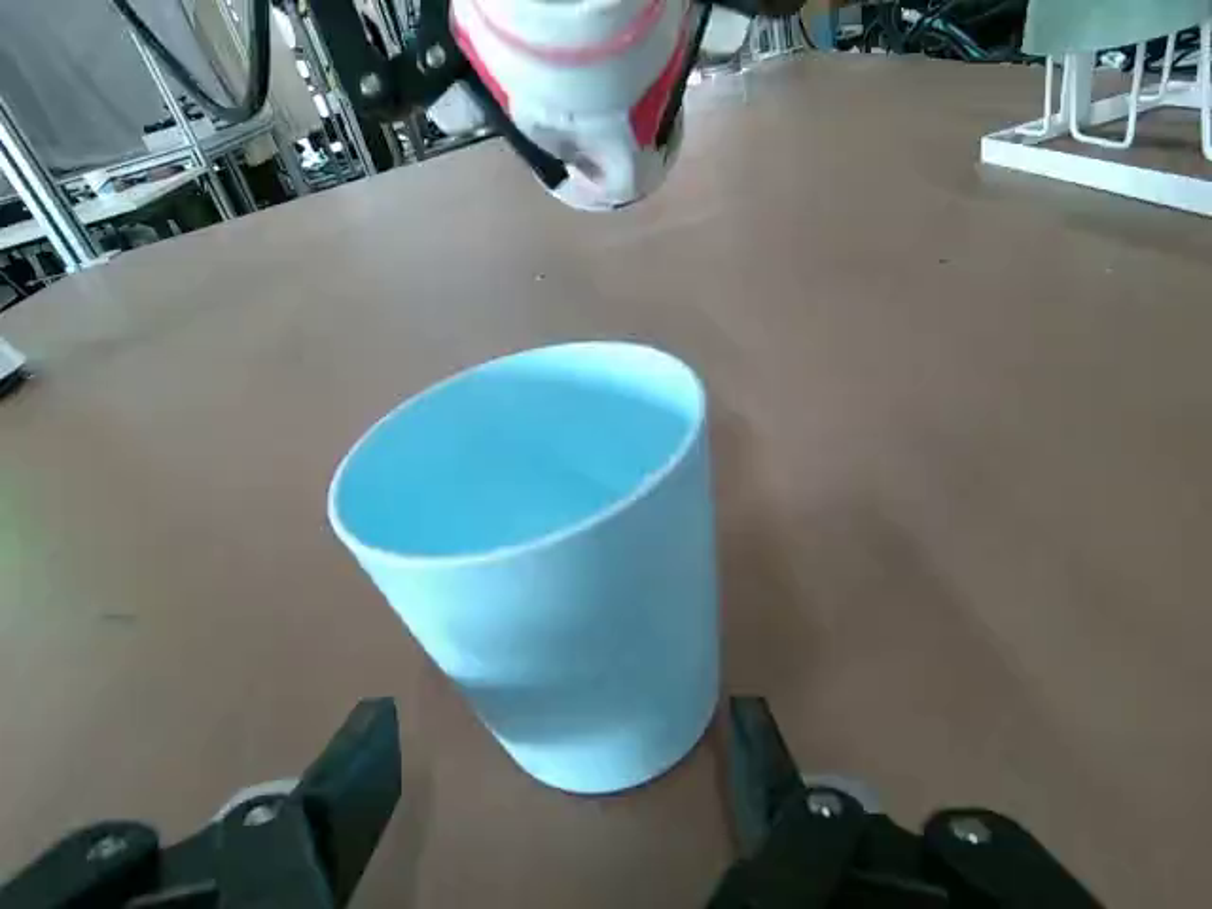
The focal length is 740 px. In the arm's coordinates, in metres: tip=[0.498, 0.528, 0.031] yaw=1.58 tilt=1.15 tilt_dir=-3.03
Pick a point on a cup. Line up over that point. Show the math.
Cup: at (548, 567)
Spot straight below the gripper: (588, 763)
Gap right in the image ~ 0.012 m, ignoring height (the point only appears left of the landing spot because of the viewpoint)
Gap up in the image ~ -0.014 m, ignoring height (the point only appears above the landing spot because of the viewpoint)
Image right, in the arm's axes = (cos(yaw), sin(yaw)) = (cos(1.58), sin(1.58)) = (-0.009, 1.000)
Image up, in the arm's axes = (-sin(yaw), cos(yaw)) = (-1.000, -0.009)
Move = gap right * image right + gap up * image up = 0.012 * (-0.009, 1.000) + (-0.014) * (-1.000, -0.009) = (0.014, 0.012) m
Goal = tip + move = (0.498, 0.528) + (0.014, 0.012) = (0.512, 0.540) m
Length of the move = sqrt(0.014**2 + 0.012**2) = 0.018 m
Lined up to begin with (within 0.02 m)? 0.018 < 0.02, so yes
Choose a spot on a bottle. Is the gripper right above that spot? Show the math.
Bottle: at (578, 86)
Spot straight below the gripper: (588, 763)
Gap right in the image ~ 0.027 m
Gap up in the image ~ 0.112 m
Image right, in the arm's axes = (cos(yaw), sin(yaw)) = (cos(1.58), sin(1.58)) = (-0.009, 1.000)
Image up, in the arm's axes = (-sin(yaw), cos(yaw)) = (-1.000, -0.009)
Move = gap right * image right + gap up * image up = 0.027 * (-0.009, 1.000) + 0.112 * (-1.000, -0.009) = (-0.112, 0.026) m
Goal = tip + move = (0.498, 0.528) + (-0.112, 0.026) = (0.386, 0.554) m
Length of the move = sqrt((-0.112)**2 + 0.026**2) = 0.115 m
Lined up (within 0.02 m)? 0.115 >= 0.02, so no
